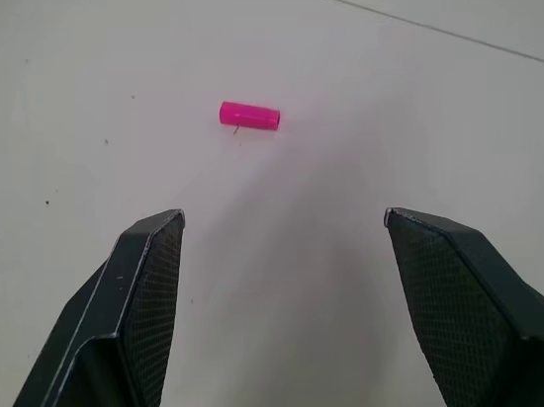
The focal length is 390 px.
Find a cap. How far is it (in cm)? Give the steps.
Pixel: (249, 117)
Edges: (219, 111), (278, 120)
Size in pixels = √((278 - 219)² + (120 - 111)²) = 60 px
Actual size ≈ 2.8 cm
Depth = focal length · actual size / size in pixels = 390 · 2.8 / 60 = 18.2 cm
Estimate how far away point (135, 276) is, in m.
0.07
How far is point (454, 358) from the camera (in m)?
0.07
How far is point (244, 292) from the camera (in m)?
0.14
